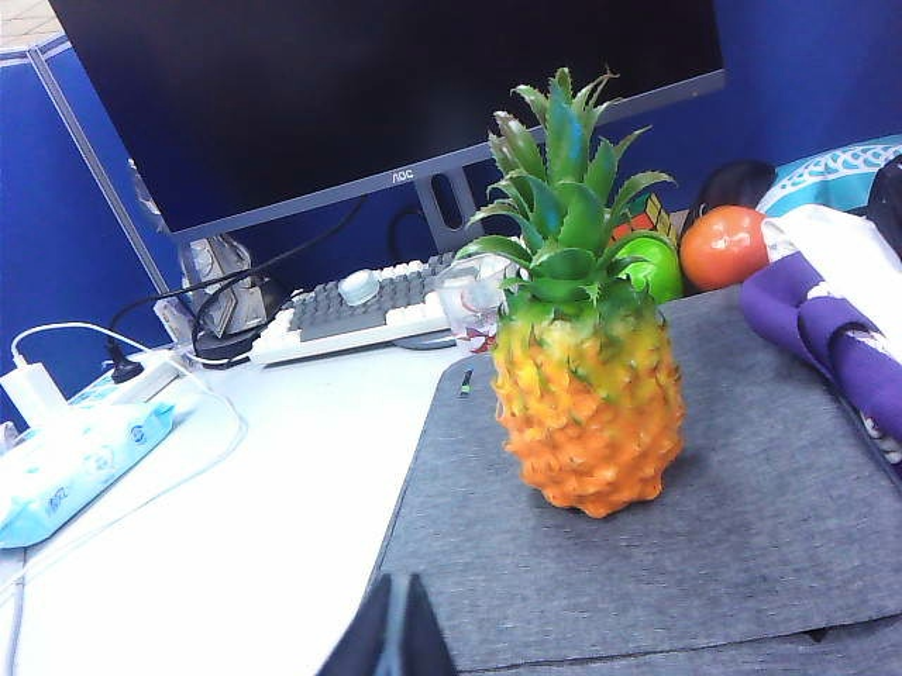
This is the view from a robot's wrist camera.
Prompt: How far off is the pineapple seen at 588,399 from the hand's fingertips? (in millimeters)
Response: 230 millimeters

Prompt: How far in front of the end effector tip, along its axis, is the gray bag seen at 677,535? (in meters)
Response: 0.167 meters

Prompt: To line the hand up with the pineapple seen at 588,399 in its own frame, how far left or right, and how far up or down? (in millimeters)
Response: 68 millimeters right, 109 millimeters down

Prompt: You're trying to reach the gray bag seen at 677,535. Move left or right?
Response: right

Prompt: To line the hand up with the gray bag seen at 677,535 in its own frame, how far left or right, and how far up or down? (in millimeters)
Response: 117 millimeters right, 177 millimeters down

